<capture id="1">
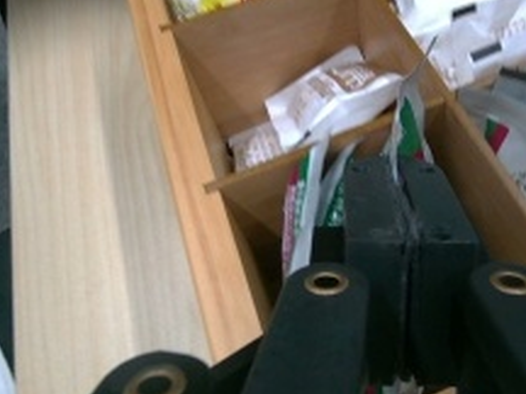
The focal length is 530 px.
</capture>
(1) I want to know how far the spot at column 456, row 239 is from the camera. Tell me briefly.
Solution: Approximately 75 millimeters.
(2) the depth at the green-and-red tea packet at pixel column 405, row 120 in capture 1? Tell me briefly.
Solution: Approximately 136 millimeters.
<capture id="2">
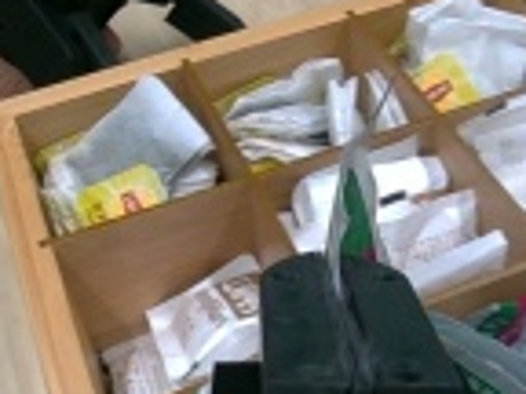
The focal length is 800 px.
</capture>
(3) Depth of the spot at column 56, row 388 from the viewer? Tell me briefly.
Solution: 212 millimeters, roughly.
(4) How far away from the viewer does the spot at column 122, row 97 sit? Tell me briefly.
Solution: 310 millimeters, roughly.
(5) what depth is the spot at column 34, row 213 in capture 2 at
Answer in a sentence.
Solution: The spot at column 34, row 213 in capture 2 sits about 261 millimeters away.
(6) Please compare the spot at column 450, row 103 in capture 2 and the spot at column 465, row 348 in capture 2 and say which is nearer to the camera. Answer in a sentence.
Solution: The spot at column 465, row 348 in capture 2 is in front.
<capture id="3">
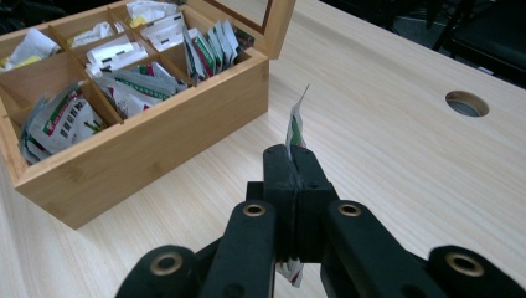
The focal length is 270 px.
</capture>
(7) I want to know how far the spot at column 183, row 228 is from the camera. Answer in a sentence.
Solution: I'd estimate 238 millimeters.
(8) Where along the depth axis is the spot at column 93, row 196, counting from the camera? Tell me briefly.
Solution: Estimated at 228 millimeters.
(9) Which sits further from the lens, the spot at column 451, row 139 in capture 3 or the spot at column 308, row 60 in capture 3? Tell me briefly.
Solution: the spot at column 308, row 60 in capture 3
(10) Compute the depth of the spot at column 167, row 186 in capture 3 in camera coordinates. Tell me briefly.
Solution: Somewhere near 265 millimeters.
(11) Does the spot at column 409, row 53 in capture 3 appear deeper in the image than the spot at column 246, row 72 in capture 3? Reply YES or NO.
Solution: YES
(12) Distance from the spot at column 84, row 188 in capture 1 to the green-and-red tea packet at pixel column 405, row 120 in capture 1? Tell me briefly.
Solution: Roughly 165 millimeters in a straight line.
